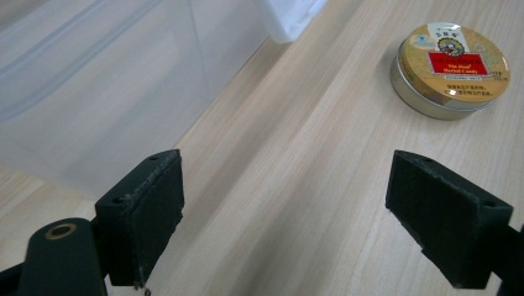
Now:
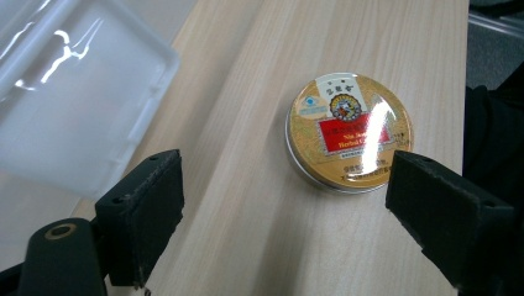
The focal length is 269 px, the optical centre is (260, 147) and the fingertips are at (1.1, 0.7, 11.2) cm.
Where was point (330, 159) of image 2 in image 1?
[436, 77]
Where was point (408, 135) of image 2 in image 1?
[505, 74]
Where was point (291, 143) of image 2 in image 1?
[403, 63]
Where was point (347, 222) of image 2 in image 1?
[438, 139]
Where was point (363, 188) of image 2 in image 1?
[464, 101]
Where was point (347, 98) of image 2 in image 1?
[453, 41]
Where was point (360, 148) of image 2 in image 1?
[461, 75]
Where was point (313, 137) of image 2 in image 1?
[423, 61]
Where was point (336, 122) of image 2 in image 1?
[442, 55]
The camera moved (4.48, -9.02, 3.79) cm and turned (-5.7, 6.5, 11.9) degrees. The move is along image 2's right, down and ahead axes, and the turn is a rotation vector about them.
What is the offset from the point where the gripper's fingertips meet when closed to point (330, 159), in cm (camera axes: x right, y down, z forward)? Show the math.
Match in image 1: (436, 77)
Lens distortion: small
Without the rotation = (436, 77) rotated by (5.7, -6.5, -11.9) degrees = (381, 22)
Shift in y = 22 - 159 = -137 px
Pixels from centre = 22 - 147 = -125 px
Depth = (focal length × move down - pixels from centre × move ahead) / shift = (269 × (-9.02) - (-125) × 3.79) / (-137) = (-2426.38 - (-473.75)) / (-137) = -1952.63 / (-137) = 14.3 cm
Right of the camera = (x - centre x) × depth / focal length = (330 - 260) × 14.3 / 269 = 3.7 cm
Down from the camera = (y - centre y) × depth / focal length = (159 - 147) × 14.3 / 269 = 0.6 cm
From the fingertips = (right, down, depth) - fingertips = (3.7, 0.6, 14.3) - (1.1, 0.7, 11.2) = (2.6, -0.1, 3.1) cm
Between the fingers? no
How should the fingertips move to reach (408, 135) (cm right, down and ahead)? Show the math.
Match in image 1: (505, 74)
Lens distortion: small
Without the rotation = (505, 74) rotated by (5.7, -6.5, -11.9) degrees = (441, 8)
Shift in y = 8 - 135 = -127 px
Pixels from centre = 8 - 147 = -139 px
Depth = (focal length × move down - pixels from centre × move ahead) / shift = (269 × (-9.02) - (-139) × 3.79) / (-127) = (-2426.38 - (-526.81)) / (-127) = -1899.57 / (-127) = 15.0 cm
Right of the camera = (x - centre x) × depth / focal length = (408 - 260) × 15.0 / 269 = 8.3 cm
Down from the camera = (y - centre y) × depth / focal length = (135 - 147) × 15.0 / 269 = -0.7 cm
From the fingertips = (right, down, depth) - fingertips = (8.3, -0.7, 15.0) - (1.1, 0.7, 11.2) = (7.2, -1.4, 3.8) cm
Between the fingers? no
